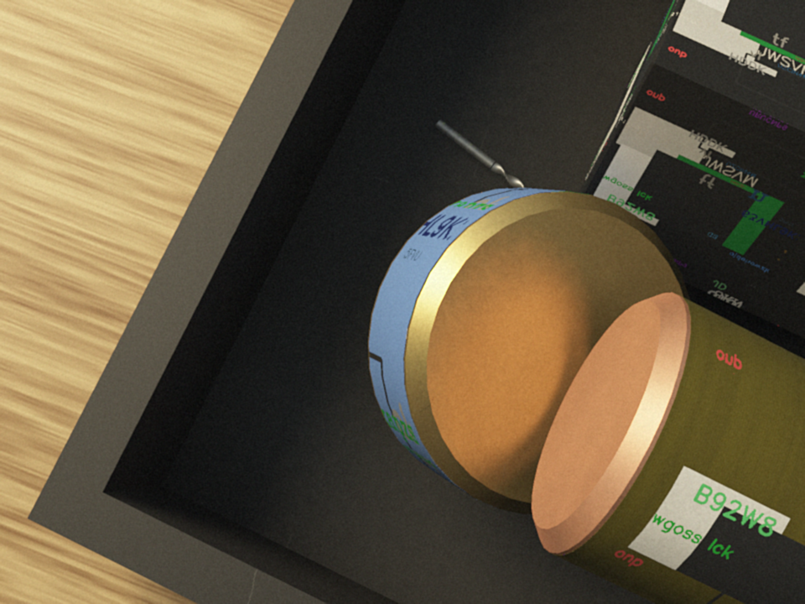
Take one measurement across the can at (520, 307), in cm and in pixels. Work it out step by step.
Actual span ~ 8.2 cm
Endpoints: (412, 454), (600, 199)
Span in the image = sqrt((600 - 412)**2 + (454 - 199)**2) = 317 px
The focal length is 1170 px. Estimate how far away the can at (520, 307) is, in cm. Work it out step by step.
Depth = focal length * actual span / span in the image = 1170 * 8.2 / 317 = 30.3 cm
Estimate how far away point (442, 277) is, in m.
0.287
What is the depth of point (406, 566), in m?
0.360
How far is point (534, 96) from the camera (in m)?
0.380
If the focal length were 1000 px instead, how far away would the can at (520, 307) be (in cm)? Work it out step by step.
Depth = focal length * actual span / span in the image = 1000 * 8.2 / 317 = 25.9 cm
